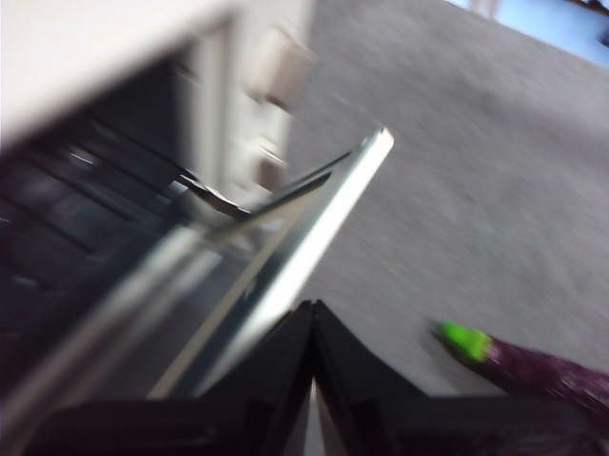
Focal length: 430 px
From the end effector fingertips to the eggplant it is 22.5 centimeters.
